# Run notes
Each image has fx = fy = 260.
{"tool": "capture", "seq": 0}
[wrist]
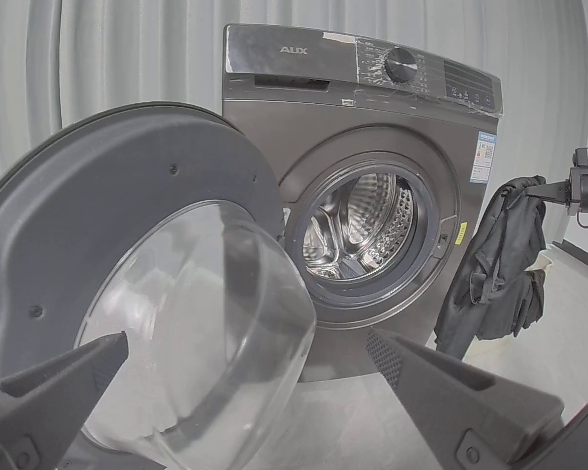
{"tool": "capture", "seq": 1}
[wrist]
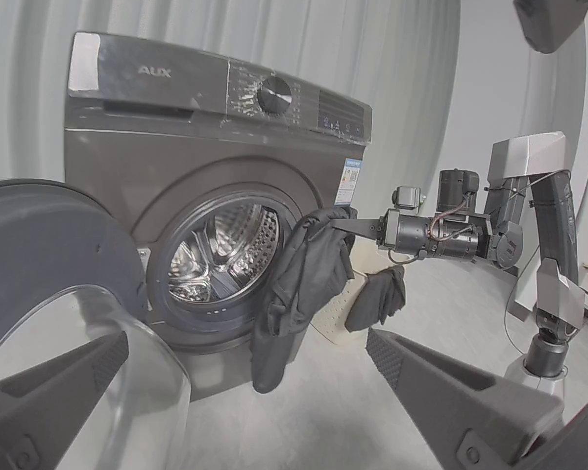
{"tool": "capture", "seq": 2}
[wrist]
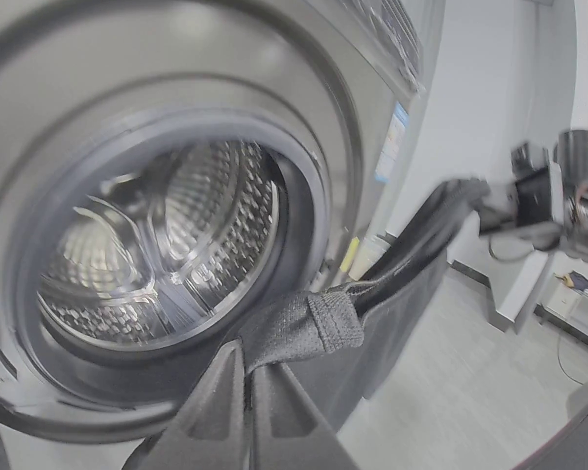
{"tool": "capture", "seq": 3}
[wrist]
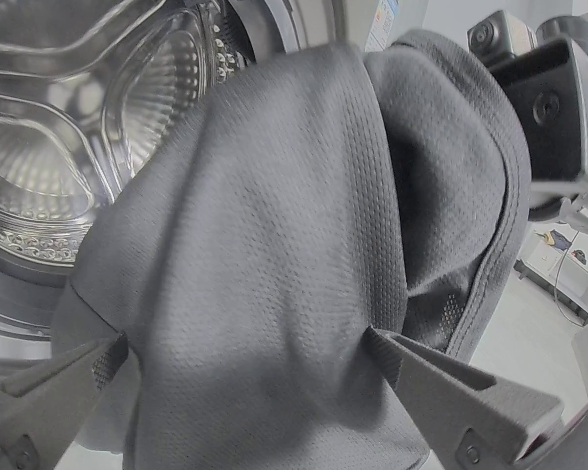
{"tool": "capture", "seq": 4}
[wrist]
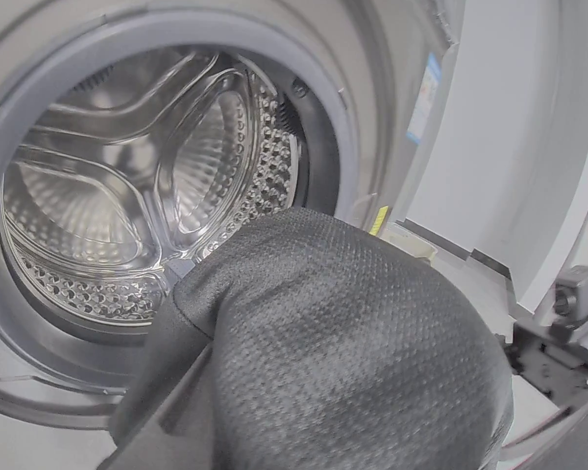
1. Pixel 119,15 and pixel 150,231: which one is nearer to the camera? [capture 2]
It looks like pixel 119,15 is nearer.
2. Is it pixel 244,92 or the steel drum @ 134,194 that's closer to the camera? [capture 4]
Going with the steel drum @ 134,194.
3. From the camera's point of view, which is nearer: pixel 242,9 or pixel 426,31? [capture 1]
The nearer one is pixel 242,9.
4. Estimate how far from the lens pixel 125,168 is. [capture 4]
34.6 cm, roughly.
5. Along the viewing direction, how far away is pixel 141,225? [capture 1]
About 34.1 cm.
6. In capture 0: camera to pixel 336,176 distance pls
45.9 cm from the camera.
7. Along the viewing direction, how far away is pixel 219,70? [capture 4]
Its depth is about 38.1 cm.
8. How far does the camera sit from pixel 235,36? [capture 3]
19.5 cm, roughly.
